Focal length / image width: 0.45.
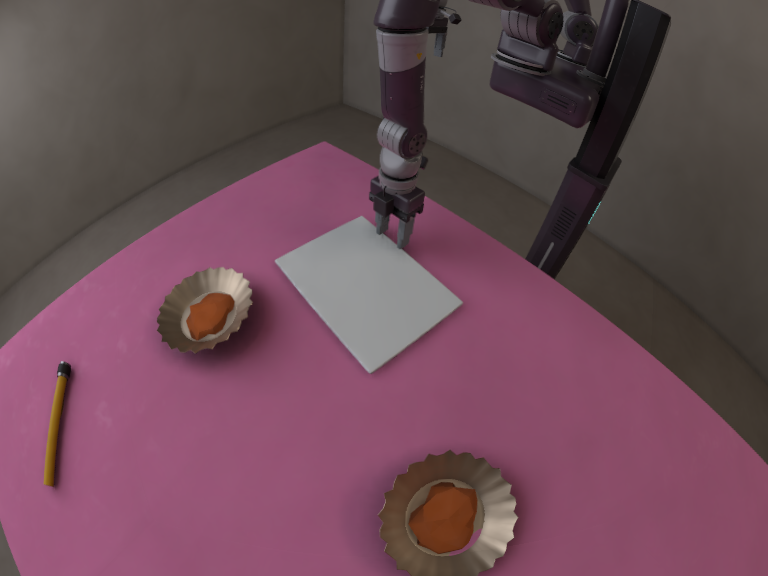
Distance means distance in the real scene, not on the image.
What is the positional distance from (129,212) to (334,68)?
80.97 inches

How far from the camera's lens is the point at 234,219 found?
72.4cm

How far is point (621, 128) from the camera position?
1.811 feet

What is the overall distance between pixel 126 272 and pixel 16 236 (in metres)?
1.95

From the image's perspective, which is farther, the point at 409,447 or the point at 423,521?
the point at 409,447

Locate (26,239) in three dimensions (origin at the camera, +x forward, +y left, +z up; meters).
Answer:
(1.351, 2.353, 0.319)

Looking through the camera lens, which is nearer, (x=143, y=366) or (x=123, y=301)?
(x=143, y=366)

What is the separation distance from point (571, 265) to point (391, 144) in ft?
5.42

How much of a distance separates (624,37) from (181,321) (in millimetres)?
1016

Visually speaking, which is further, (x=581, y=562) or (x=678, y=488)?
(x=678, y=488)

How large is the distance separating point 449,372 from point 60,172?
8.026 feet

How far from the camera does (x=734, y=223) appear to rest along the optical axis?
1169mm

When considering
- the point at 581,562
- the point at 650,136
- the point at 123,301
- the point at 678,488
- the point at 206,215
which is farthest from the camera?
the point at 650,136

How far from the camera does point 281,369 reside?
51.4 centimetres

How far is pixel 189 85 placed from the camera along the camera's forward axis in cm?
176.8

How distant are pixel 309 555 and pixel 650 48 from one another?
3.334 ft

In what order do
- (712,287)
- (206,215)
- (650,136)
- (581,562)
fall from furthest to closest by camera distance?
1. (712,287)
2. (650,136)
3. (206,215)
4. (581,562)

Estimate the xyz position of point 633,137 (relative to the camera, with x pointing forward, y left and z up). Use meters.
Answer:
(1.429, -1.396, 0.842)

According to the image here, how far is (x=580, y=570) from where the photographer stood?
1.063 feet

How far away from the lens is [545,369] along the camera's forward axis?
540 millimetres

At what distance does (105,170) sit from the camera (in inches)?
64.66

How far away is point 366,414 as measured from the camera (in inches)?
18.92

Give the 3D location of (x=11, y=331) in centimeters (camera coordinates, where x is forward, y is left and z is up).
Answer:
(117.7, 226.9, -26.5)
